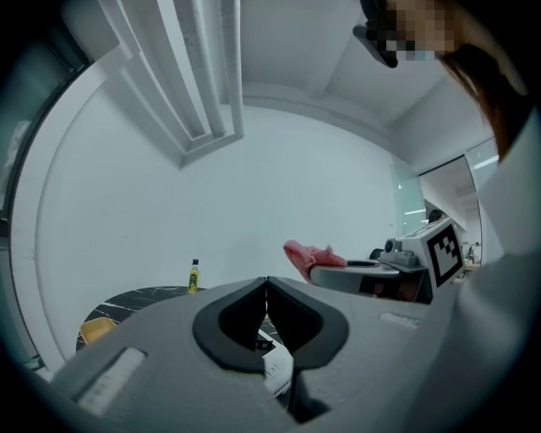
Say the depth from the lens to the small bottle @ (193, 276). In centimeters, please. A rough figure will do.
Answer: 63 cm, roughly.
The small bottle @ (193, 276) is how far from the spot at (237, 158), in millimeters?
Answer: The distance is about 1007 mm.
